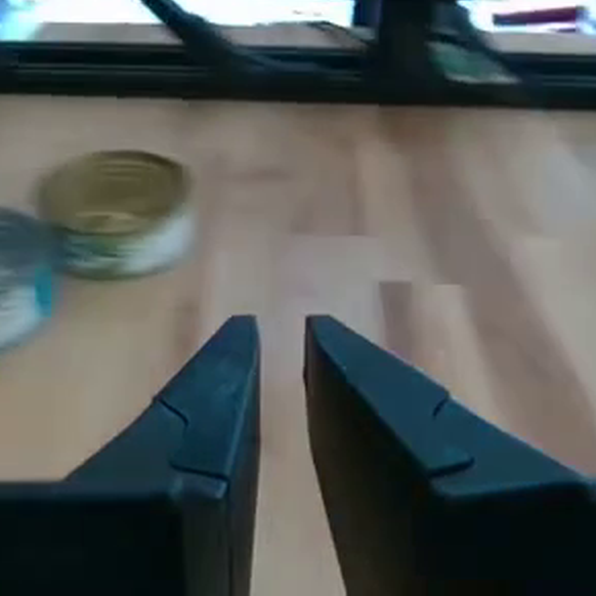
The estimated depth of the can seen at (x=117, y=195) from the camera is 14.6 inches.
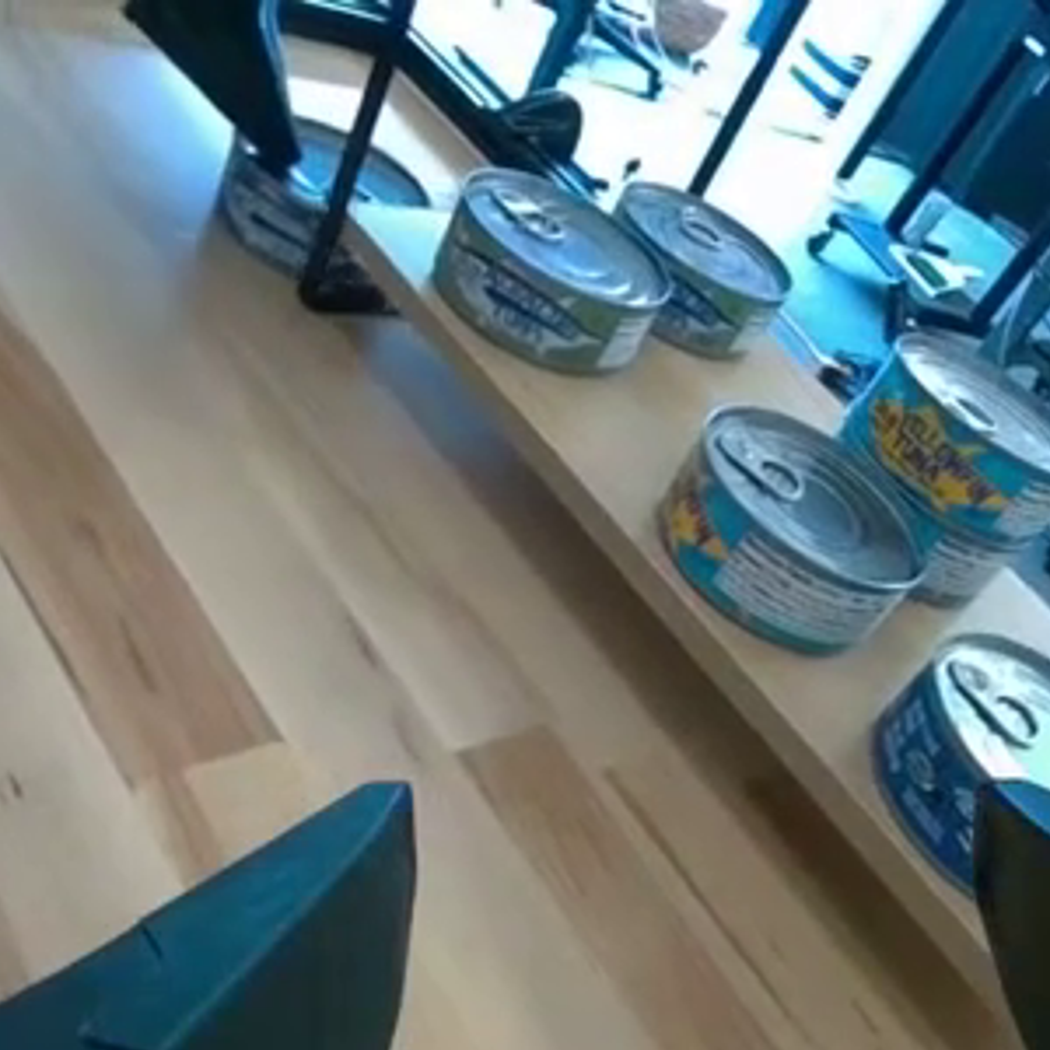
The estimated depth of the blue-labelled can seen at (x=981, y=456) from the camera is 15.2 inches.
